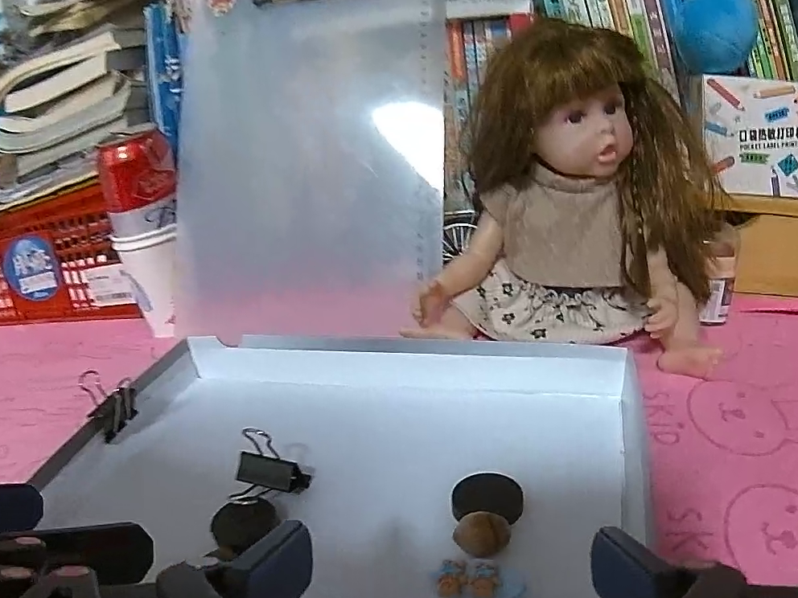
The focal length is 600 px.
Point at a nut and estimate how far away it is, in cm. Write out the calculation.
Pixel: (483, 532)
Opposite edges: (464, 552), (500, 516)
Size in the image = sqrt((500 - 464)^2 + (552 - 516)^2) = 51 px
True size ≈ 2.1 cm
Depth = focal length * true size / size in the image = 600 * 2.1 / 51 = 24.7 cm
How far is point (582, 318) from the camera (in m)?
0.427
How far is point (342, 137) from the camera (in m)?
0.432
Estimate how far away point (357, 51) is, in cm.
41.8
